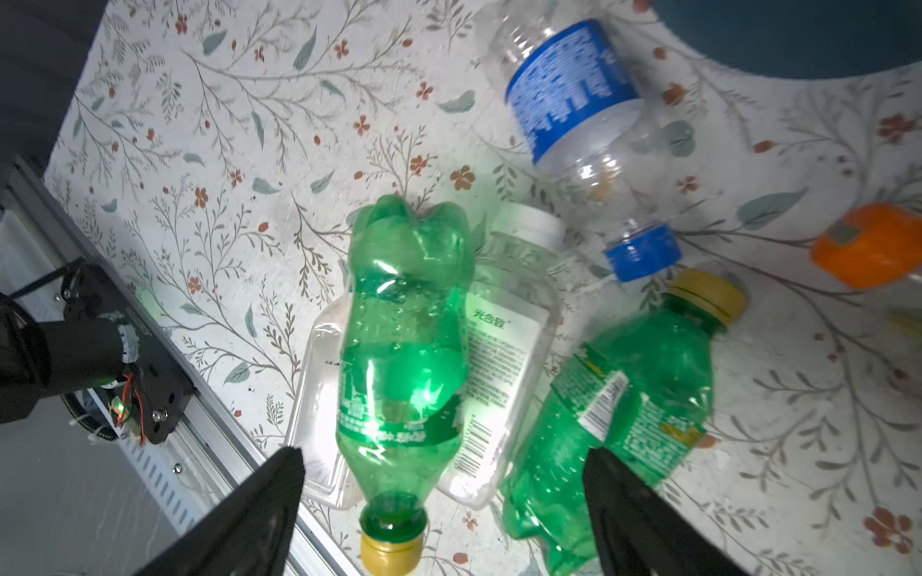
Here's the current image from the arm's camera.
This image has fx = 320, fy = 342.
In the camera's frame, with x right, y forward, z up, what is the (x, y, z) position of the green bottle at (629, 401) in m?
(0.094, 0.164, -0.057)
